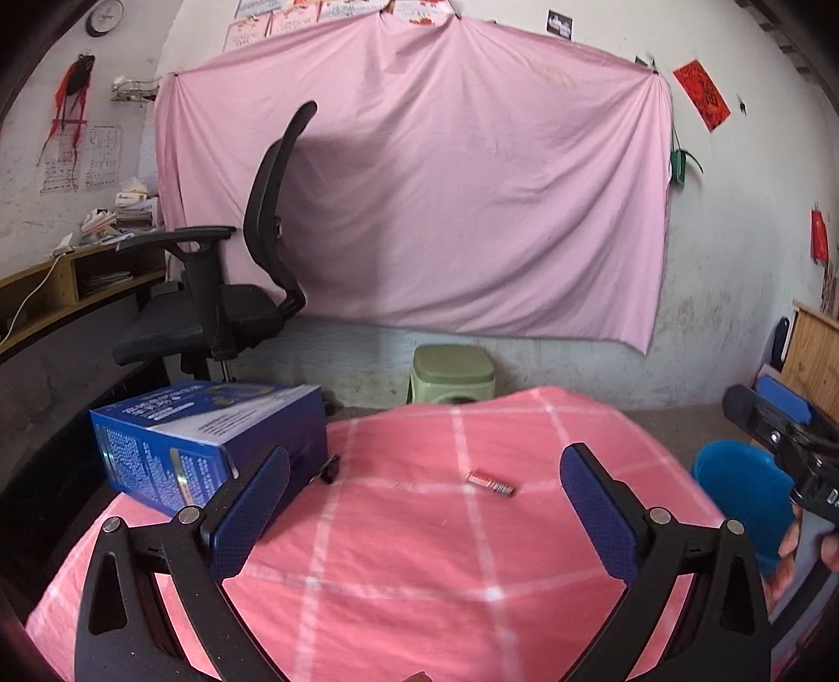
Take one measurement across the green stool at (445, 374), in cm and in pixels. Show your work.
Real span ≈ 24.1 cm
Endpoints: (410, 374), (494, 374)
Span in the image = 494 - 410 = 84 px
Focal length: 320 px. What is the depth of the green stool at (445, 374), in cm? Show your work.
Depth = focal length * real span / span in the image = 320 * 24.1 / 84 = 91.8 cm
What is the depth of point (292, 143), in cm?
54.6
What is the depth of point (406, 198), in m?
0.90
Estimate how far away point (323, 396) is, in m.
1.22
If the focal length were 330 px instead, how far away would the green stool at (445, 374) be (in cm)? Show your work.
Depth = focal length * real span / span in the image = 330 * 24.1 / 84 = 94.7 cm
